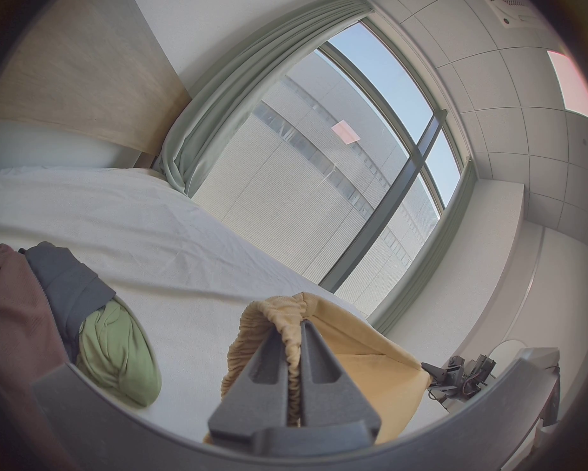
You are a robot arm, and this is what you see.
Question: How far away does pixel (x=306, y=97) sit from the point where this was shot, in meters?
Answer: 1.00

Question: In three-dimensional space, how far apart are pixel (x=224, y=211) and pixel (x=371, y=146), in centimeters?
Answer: 134

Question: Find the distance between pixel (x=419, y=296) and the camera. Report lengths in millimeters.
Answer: 1629

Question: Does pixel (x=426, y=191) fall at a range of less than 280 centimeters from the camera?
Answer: Yes

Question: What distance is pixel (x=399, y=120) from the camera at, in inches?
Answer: 48

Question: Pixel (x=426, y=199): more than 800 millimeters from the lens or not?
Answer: Yes

